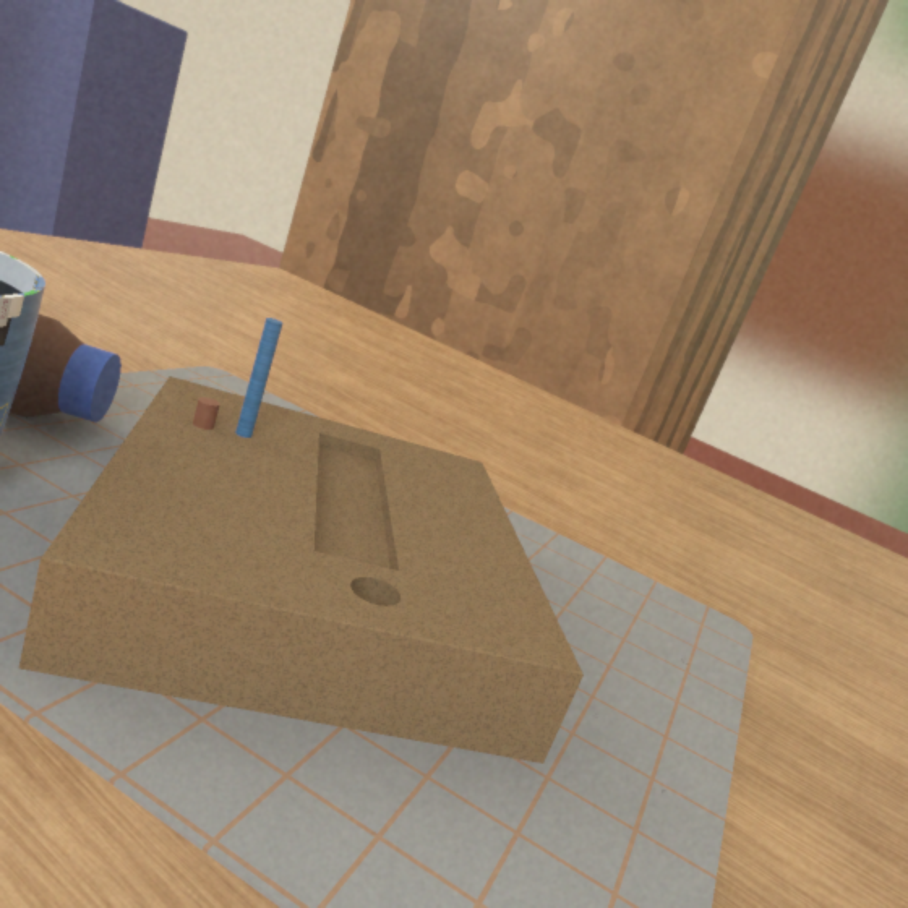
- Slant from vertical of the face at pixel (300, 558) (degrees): 90°
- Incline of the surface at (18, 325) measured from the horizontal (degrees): 87°
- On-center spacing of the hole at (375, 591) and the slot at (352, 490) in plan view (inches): 3 inches
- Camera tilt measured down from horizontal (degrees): 17°
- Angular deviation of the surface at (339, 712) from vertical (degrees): 0°
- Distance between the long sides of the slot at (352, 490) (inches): 1 inch
